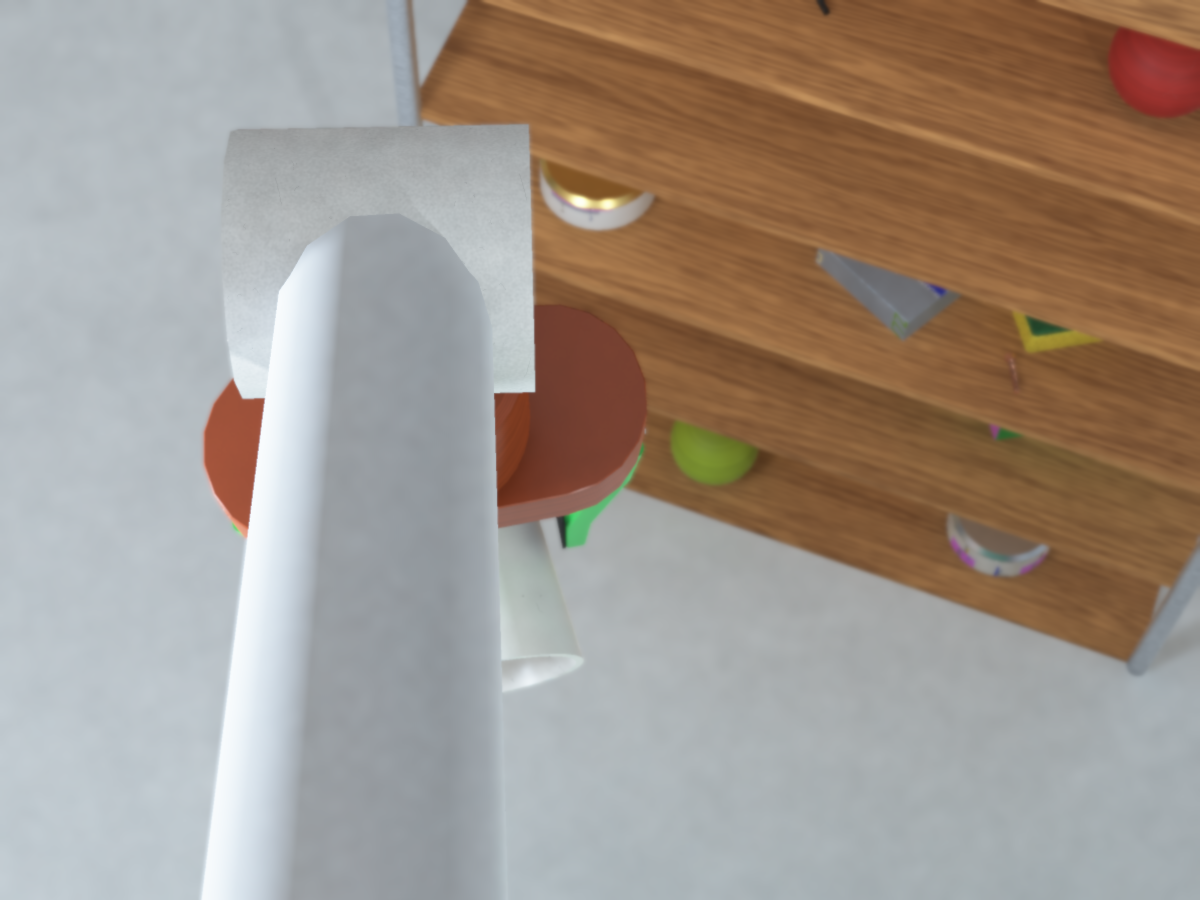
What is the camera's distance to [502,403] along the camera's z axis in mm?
556

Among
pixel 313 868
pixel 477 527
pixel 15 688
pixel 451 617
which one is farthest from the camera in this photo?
pixel 15 688

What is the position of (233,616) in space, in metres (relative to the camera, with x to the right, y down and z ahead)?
(-0.292, 0.133, 1.707)

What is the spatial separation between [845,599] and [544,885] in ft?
1.107

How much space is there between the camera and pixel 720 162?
140.5cm

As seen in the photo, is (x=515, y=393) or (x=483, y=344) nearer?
(x=483, y=344)

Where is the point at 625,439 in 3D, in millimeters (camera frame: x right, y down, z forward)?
(7, -3, 620)

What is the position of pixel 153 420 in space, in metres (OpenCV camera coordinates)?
(-0.374, -0.025, 1.792)

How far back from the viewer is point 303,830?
31.2 centimetres

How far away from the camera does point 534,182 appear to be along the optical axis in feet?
5.136

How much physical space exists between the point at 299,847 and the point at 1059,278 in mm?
1121

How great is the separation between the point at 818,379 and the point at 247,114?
624 millimetres

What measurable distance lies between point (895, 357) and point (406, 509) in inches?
45.25

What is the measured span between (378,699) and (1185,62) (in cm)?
97.6

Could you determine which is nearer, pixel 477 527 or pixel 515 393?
pixel 477 527

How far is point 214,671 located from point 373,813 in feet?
4.596

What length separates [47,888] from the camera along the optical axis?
1597 mm

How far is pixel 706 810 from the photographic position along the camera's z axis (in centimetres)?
163.6

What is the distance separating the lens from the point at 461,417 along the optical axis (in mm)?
412

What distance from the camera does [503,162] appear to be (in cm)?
46.7

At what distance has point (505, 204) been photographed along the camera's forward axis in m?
0.462

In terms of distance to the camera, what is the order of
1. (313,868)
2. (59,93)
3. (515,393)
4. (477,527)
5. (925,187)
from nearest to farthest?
(313,868), (477,527), (515,393), (925,187), (59,93)

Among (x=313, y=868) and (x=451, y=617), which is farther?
(x=451, y=617)
